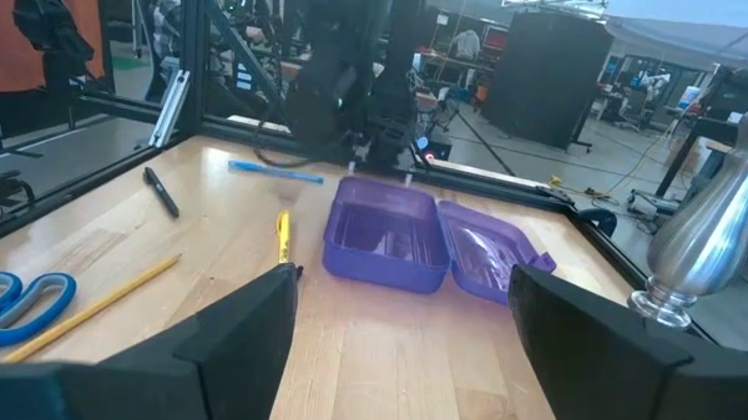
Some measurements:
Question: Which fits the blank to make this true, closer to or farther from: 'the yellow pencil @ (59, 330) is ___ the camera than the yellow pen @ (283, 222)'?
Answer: Closer to

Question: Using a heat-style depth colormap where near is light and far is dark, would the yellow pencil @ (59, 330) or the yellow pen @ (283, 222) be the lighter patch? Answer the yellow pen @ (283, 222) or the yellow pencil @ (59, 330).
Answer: The yellow pencil

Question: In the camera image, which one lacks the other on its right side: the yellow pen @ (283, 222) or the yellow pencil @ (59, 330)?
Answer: The yellow pen

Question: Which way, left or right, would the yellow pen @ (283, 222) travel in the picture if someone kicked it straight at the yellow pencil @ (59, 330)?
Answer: Left

